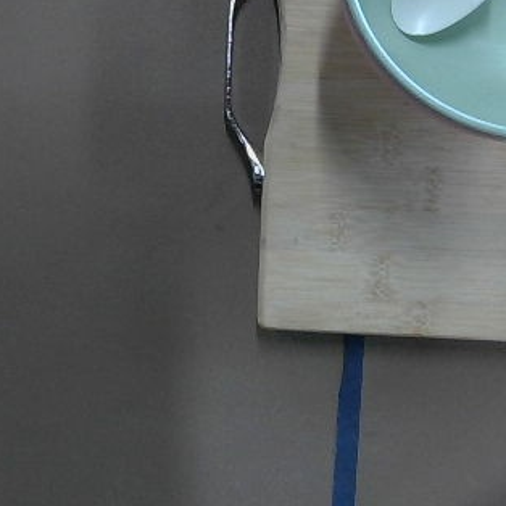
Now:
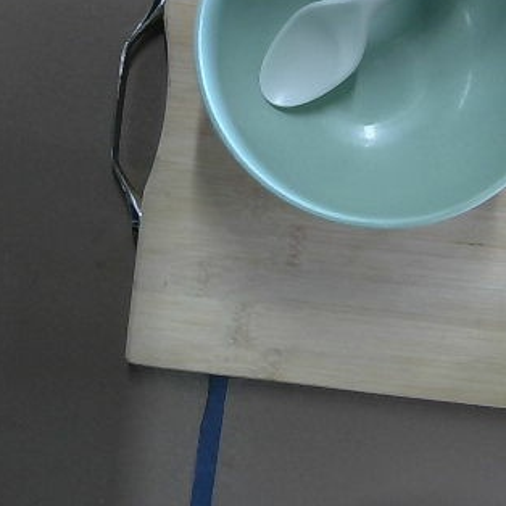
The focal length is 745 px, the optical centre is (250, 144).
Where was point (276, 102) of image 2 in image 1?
[410, 30]
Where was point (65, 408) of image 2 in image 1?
[194, 384]
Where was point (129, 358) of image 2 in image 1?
[263, 322]
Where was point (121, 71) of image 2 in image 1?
[229, 22]
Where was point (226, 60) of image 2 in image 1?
out of view
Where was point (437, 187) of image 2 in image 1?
out of view
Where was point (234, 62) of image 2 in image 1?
out of view
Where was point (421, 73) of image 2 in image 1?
out of view
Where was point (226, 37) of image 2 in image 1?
out of view
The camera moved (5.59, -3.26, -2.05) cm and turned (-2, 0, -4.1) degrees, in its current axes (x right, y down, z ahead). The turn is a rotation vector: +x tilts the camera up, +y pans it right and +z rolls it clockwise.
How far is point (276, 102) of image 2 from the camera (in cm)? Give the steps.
Match in image 1: (410, 30)
Lens distortion: small
Corrected for the turn = (410, 30) rotated by (2, 0, 4.1) degrees = (420, 15)
Shift in x = 420 - 276 = 144 px
Pixels from centre = 420 - 250 = 170 px
Depth = (focal length * move right - pixels from centre * move ahead) / shift = (745 * 5.59 - 170 * (-2.05)) / 144 = (4164.55 - (-348.5)) / 144 = 4513.05 / 144 = 31.3 cm
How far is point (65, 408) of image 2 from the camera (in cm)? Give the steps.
Match in image 1: (194, 384)
Lens distortion: small
Corrected for the turn = (194, 384) rotated by (2, 0, 4.1) degrees = (179, 351)
Shift in x = 179 - 65 = 114 px
Pixels from centre = 179 - 250 = -71 px
Depth = (focal length * move right - pixels from centre * move ahead) / shift = (745 * 5.59 - (-71) * (-2.05)) / 114 = (4164.55 - 145.55) / 114 = 4019 / 114 = 35.3 cm
